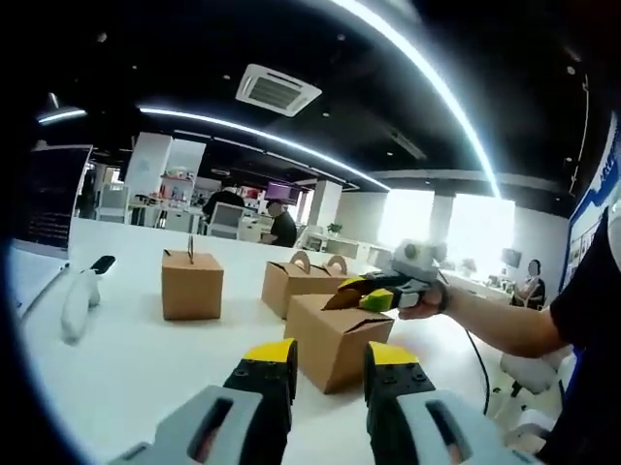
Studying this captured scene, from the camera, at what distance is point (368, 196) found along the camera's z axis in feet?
18.395

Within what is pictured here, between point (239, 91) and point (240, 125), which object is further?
point (240, 125)

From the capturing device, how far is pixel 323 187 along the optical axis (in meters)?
5.767

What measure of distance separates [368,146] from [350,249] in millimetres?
2169

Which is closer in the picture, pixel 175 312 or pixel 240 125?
pixel 175 312

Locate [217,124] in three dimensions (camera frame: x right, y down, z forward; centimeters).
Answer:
(-219.9, -256.3, 320.2)

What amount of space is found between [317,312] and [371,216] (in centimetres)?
551.2

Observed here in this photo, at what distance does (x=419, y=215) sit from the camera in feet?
15.030

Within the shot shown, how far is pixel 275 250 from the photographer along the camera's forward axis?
1056 millimetres

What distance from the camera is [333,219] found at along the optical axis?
6069mm

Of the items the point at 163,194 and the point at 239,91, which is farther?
the point at 163,194

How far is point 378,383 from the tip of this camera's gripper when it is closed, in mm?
64

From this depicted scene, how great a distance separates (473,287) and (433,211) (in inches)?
123.50

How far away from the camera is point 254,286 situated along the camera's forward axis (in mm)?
477

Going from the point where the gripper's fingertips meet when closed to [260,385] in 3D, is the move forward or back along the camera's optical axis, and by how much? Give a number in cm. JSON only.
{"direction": "back", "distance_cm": 6.0}

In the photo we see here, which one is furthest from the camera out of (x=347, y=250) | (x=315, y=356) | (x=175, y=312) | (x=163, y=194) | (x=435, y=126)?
(x=347, y=250)

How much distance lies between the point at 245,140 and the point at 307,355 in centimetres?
498.7

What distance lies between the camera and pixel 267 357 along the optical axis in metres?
0.085

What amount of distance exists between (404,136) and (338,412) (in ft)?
11.489

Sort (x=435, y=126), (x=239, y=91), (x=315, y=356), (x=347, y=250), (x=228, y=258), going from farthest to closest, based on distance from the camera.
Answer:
(x=347, y=250) > (x=435, y=126) > (x=239, y=91) > (x=228, y=258) > (x=315, y=356)

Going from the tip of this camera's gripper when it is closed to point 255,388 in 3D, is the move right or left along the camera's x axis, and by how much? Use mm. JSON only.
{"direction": "left", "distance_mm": 24}

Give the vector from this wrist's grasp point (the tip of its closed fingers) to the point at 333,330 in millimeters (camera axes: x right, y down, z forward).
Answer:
(11, 28, 63)

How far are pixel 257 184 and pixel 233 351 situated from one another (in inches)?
236.99

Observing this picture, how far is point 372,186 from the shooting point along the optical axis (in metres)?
5.449

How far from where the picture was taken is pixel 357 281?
29.2cm

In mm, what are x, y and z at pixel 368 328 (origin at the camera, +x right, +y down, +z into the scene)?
(45, 84, 201)

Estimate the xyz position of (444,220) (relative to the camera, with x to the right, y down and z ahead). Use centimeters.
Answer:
(276.5, -66.8, 413.1)
